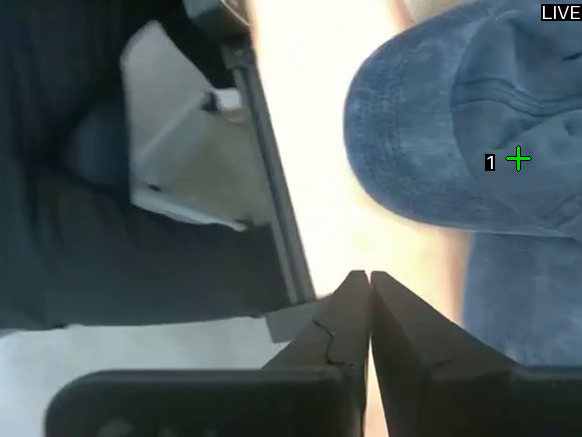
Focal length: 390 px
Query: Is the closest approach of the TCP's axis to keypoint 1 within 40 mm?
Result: No
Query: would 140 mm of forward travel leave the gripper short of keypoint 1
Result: No
